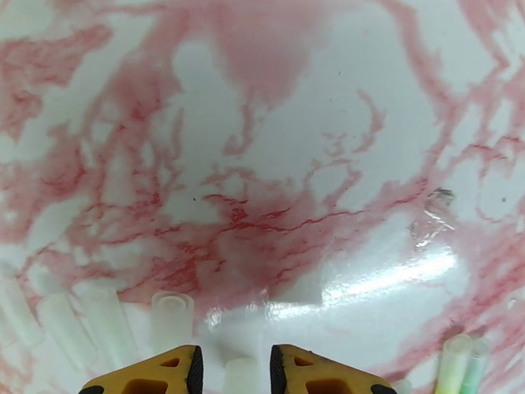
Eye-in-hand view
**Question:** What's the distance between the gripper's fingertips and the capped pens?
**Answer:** approximately 110 millimeters

